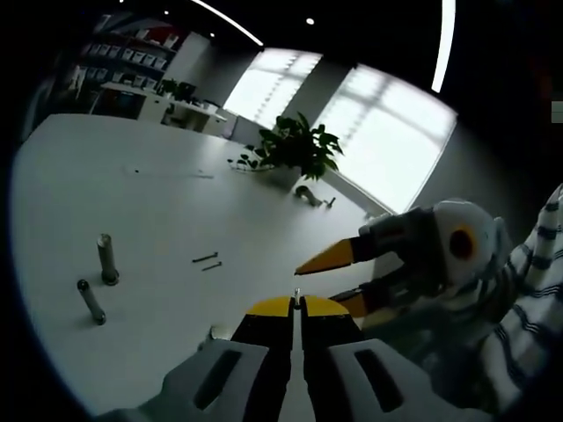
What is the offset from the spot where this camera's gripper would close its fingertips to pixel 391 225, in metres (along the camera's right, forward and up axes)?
(0.082, 0.031, 0.049)

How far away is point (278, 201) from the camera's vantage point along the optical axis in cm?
67.7

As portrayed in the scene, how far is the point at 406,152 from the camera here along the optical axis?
2.016 meters

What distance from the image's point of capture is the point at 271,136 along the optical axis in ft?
2.583

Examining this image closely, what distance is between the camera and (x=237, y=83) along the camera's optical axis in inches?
133.67

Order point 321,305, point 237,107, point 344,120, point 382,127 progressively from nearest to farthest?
point 321,305
point 382,127
point 344,120
point 237,107

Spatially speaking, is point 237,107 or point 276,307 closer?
point 276,307

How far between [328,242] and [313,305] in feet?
1.723

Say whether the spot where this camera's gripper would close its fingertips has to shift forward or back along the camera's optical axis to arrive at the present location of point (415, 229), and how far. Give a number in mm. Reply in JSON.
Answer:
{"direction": "forward", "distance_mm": 27}

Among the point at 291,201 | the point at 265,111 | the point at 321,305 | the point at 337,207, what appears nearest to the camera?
the point at 321,305

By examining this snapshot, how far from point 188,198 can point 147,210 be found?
0.121m

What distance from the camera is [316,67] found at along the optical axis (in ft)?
7.951

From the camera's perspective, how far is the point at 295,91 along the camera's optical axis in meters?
2.779

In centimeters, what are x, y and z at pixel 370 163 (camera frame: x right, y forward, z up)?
(102.0, 225.6, 68.1)

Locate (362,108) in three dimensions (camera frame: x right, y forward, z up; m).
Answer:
(0.986, 2.220, 1.514)

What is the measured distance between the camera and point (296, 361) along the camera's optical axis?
0.191 metres

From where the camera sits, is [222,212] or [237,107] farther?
[237,107]

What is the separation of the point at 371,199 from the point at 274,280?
2197mm

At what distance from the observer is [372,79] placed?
2.085m

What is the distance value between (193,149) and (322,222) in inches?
24.38

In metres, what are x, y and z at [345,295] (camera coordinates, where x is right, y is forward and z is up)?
(0.040, 0.132, -0.064)

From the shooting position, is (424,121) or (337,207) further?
(424,121)

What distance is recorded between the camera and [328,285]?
39.3cm

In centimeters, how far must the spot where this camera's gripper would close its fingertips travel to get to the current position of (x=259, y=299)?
17.6

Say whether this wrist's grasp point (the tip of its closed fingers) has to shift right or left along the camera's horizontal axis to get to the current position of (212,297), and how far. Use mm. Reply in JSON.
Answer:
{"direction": "left", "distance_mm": 115}

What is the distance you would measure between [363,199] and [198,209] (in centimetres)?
222.2

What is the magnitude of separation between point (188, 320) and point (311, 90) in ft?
10.430
